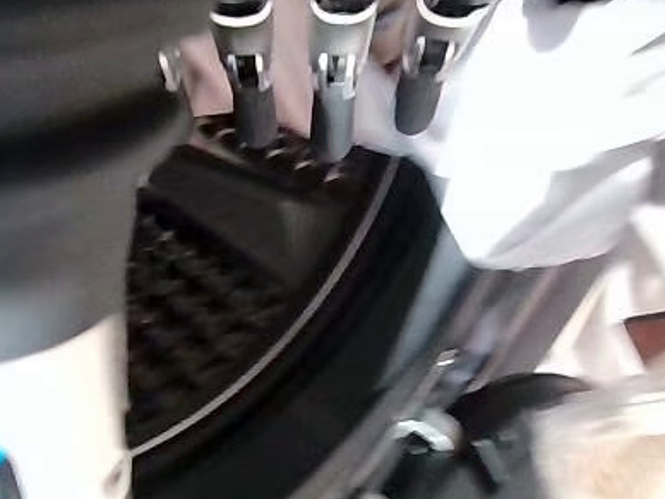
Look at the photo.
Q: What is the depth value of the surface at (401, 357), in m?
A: 0.326 meters or so.
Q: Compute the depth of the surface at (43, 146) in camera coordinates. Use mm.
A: It's about 53 millimeters away.
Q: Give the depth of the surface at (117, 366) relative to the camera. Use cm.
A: It's roughly 7.8 centimeters from the lens.
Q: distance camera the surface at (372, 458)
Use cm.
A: The surface at (372, 458) sits about 29.9 centimeters away.
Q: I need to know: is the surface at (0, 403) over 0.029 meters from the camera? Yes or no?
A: Yes
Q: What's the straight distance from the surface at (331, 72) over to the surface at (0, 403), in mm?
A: It comes to 129 millimeters.
